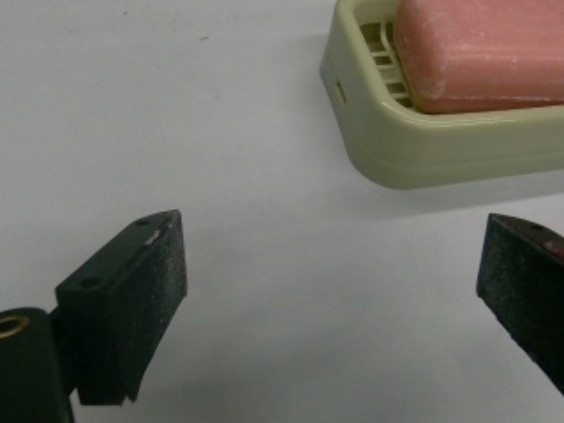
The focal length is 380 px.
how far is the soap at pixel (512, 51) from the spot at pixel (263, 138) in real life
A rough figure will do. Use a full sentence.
Between the spot at pixel (263, 138) and the soap at pixel (512, 51), the distance is 10 centimetres.
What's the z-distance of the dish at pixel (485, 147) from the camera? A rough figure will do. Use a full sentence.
Relative to the camera, the dish at pixel (485, 147) sits at a depth of 14 centimetres.
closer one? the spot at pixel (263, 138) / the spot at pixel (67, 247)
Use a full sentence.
Between the spot at pixel (263, 138) and the spot at pixel (67, 247), the lens is nearest to the spot at pixel (67, 247).
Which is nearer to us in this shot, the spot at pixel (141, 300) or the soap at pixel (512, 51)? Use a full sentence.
Comparing how far the spot at pixel (141, 300) and the soap at pixel (512, 51) are from the camera, the nearer is the spot at pixel (141, 300).
